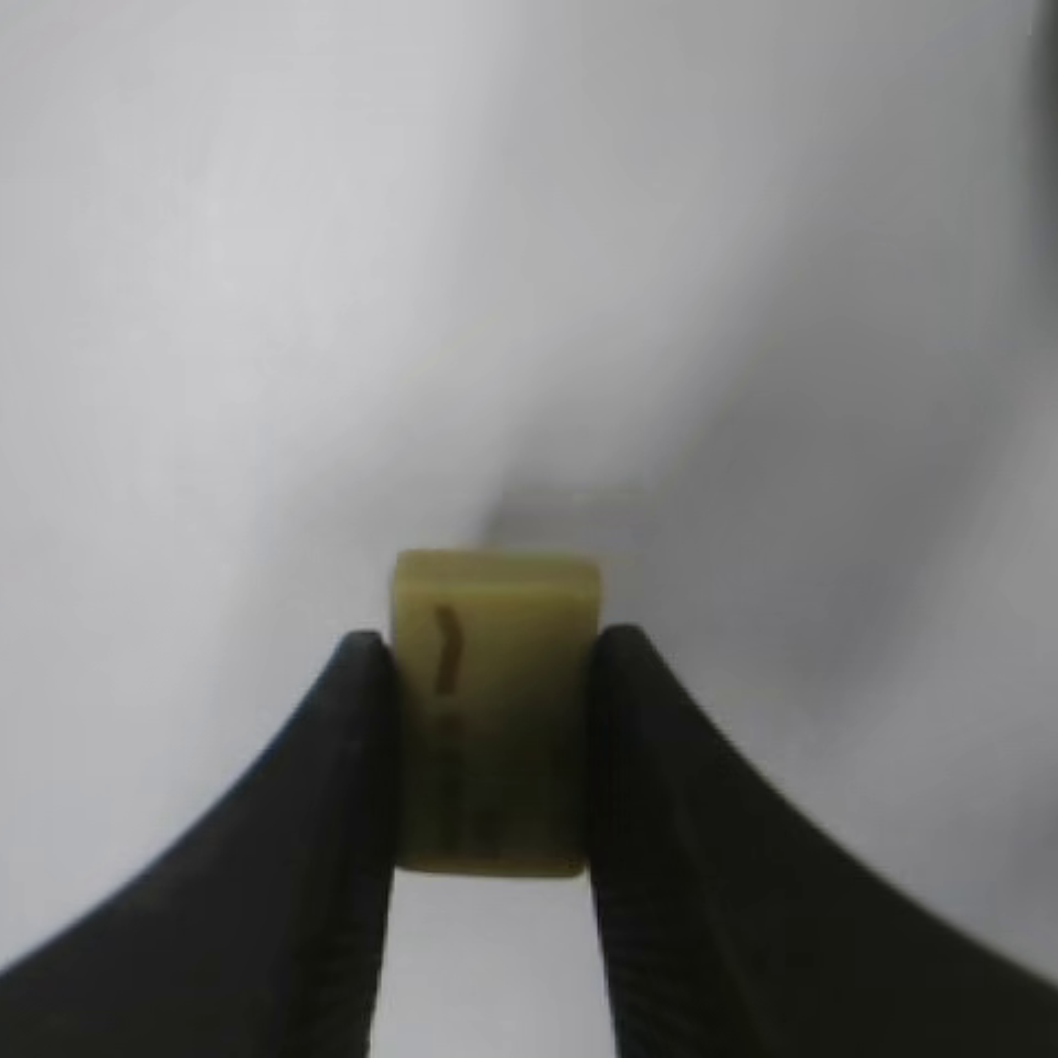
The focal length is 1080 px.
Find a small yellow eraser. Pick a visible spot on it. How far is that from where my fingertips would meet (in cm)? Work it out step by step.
Where the fingertips would meet: at (496, 714), depth ≈ 12.1 cm
Small yellow eraser: at (497, 706), depth ≈ 10.6 cm
Forward = object depth - fingertip depth = 10.6 - 12.1 = -1.5 cm
Right of the fingertips ≈ 0.0 cm
Down from the fingertips ≈ -0.4 cm
Total distance = √(forward² + right² + down²) = √((-1.5)² + 0.0² + (-0.4)²) = 1.6 cm
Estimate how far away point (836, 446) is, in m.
0.14
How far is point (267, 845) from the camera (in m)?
0.08
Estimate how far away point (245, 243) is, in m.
0.14
